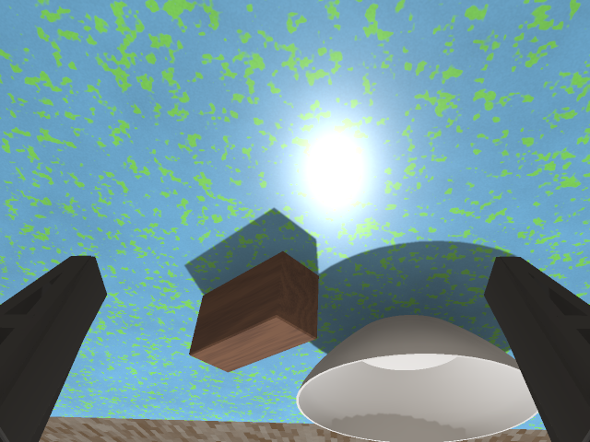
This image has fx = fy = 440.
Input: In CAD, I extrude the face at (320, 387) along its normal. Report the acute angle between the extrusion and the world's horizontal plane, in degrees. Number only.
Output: 40
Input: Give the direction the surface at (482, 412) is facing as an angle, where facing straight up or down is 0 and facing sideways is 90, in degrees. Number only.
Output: 54
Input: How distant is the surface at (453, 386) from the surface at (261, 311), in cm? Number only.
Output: 15
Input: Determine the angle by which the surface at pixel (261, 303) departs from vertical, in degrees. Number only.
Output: 0
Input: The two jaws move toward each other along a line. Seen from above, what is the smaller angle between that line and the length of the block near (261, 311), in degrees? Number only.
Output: 44
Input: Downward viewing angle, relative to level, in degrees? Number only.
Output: 42
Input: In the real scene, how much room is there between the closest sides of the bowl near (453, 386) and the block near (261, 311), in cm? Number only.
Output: 2
